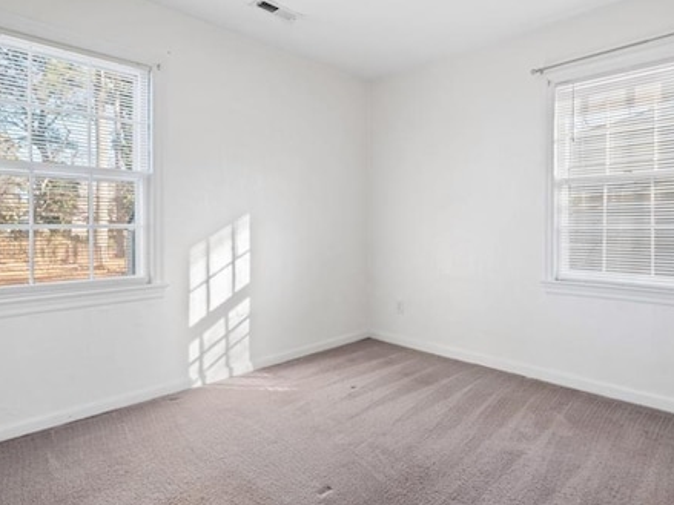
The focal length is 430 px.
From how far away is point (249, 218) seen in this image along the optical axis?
11.9 ft

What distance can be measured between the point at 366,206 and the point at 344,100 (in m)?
1.10

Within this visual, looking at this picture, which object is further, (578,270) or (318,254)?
(318,254)

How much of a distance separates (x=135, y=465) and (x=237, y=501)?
65 centimetres

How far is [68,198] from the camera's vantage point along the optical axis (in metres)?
2.86

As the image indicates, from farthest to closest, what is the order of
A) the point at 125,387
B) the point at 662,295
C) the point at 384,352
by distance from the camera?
the point at 384,352 > the point at 125,387 > the point at 662,295

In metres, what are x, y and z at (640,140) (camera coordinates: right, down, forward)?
(2.04, -0.75, 2.62)

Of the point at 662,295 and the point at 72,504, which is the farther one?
the point at 662,295

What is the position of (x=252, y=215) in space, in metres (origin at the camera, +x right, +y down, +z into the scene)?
(-0.68, -0.31, 3.66)

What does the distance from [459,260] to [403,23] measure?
2.00 m

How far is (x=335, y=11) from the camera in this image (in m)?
2.99

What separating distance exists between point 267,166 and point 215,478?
235cm

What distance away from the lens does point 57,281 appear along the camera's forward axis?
2851 millimetres

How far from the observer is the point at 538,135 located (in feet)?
10.2

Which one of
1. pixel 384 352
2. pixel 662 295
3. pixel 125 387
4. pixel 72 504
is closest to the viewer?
pixel 72 504

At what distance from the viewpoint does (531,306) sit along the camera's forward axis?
10.7 feet

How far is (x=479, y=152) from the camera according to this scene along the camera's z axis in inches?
139

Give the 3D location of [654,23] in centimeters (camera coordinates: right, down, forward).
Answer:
(206, -148, 248)

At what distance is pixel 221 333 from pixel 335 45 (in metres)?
2.54

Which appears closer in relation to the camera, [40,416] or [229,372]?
[40,416]

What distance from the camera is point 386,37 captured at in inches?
133

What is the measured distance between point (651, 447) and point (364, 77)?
3851 millimetres

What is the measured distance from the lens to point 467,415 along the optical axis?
8.94 ft
